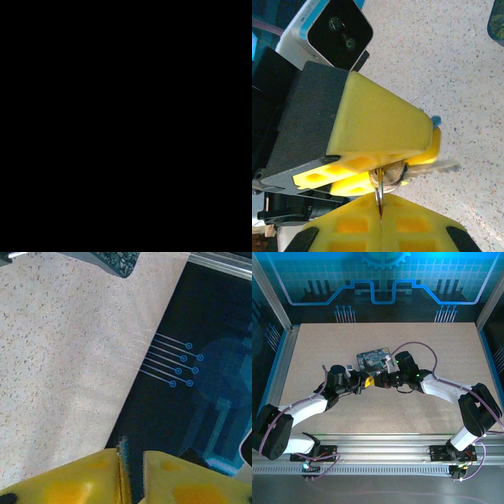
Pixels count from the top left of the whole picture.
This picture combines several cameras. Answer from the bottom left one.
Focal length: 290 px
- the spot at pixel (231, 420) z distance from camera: 72.8 cm
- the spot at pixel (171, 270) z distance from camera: 64.8 cm
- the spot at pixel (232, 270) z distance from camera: 77.3 cm
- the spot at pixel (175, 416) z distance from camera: 75.4 cm
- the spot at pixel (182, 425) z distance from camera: 74.8 cm
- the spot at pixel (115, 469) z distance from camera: 7.7 cm
